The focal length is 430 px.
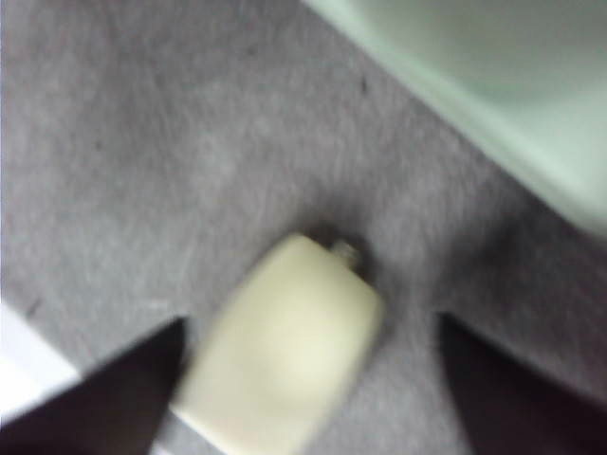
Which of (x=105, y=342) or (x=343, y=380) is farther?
(x=105, y=342)

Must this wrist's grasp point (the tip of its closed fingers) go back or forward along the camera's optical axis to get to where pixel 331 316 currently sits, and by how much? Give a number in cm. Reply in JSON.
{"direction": "back", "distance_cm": 2.0}

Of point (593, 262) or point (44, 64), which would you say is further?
point (44, 64)

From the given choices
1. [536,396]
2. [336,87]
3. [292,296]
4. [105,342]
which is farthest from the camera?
[105,342]

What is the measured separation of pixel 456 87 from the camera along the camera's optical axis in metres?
0.118

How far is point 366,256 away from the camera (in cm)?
13.2

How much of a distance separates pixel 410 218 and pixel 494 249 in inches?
1.00

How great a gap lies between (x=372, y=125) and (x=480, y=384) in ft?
0.245

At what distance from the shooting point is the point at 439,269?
128 mm

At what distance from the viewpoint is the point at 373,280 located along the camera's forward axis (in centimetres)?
13.3

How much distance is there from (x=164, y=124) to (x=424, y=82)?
82mm

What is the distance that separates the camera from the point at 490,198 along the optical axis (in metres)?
0.122

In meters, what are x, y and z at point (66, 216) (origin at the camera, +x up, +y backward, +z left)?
(0.003, -0.152, 0.086)

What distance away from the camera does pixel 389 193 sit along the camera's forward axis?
12.8cm

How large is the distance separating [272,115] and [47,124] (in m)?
0.081

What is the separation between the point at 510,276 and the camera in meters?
0.124

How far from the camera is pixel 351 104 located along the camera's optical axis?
4.99 inches

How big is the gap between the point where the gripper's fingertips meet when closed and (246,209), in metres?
0.044

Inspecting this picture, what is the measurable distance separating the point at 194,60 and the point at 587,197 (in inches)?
4.77

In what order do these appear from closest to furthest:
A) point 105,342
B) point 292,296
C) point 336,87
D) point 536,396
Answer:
point 536,396 < point 292,296 < point 336,87 < point 105,342

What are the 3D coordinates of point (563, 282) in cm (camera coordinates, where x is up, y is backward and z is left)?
(-1.6, -12.2, -7.1)

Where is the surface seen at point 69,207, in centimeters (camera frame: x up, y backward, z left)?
(0.7, -15.1, 8.5)

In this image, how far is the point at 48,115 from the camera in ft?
0.486

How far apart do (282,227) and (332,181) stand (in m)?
0.022

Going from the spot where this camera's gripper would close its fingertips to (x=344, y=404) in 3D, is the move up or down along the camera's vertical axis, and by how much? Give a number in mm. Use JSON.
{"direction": "down", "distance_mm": 29}

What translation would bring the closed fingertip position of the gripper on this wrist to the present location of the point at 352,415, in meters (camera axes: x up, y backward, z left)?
(-0.032, -0.017, -0.012)

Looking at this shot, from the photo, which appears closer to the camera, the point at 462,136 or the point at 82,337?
the point at 462,136
